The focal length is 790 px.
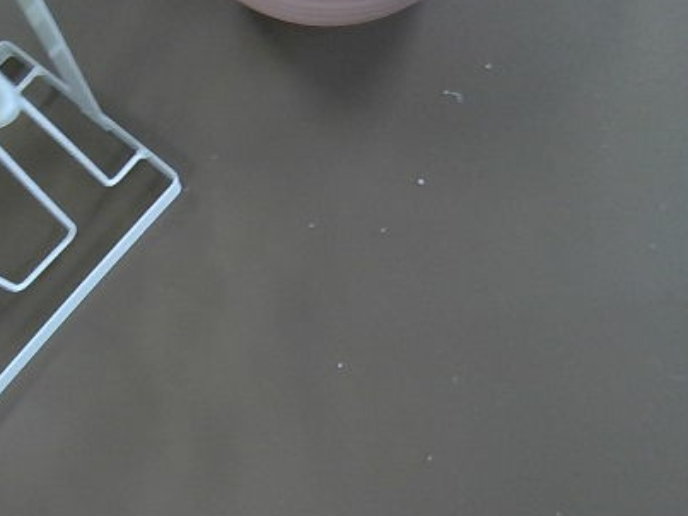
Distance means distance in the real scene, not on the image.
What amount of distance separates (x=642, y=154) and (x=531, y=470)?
0.188m

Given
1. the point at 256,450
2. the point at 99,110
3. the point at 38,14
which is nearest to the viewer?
the point at 38,14

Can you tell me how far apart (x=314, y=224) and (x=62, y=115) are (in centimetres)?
15.4

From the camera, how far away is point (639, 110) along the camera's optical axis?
46.6cm

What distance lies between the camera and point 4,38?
17.76 inches

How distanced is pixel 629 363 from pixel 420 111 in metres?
0.177

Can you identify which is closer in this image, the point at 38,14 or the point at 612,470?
the point at 38,14

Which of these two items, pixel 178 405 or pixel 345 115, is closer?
pixel 178 405

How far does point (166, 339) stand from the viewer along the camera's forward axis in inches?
16.19

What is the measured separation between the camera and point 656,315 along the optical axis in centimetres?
43.3

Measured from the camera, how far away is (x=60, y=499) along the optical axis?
0.385 metres

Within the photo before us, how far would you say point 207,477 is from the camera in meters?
0.393

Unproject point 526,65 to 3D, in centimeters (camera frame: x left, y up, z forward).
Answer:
(-10.4, 10.9, 46.9)

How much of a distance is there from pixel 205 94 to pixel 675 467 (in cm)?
32.0

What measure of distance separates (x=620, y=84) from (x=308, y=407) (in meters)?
0.256

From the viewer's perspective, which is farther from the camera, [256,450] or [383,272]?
[383,272]

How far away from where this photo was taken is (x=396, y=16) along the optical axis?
0.472 m

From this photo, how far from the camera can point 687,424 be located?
0.417 meters

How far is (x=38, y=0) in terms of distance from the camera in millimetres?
330

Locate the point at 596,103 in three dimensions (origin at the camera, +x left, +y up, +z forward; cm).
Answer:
(-14.2, 8.7, 46.5)

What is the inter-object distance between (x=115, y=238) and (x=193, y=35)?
0.128m

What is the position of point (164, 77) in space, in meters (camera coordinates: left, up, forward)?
(0.101, 0.102, 0.452)

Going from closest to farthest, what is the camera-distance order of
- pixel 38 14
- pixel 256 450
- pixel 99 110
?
pixel 38 14 → pixel 256 450 → pixel 99 110
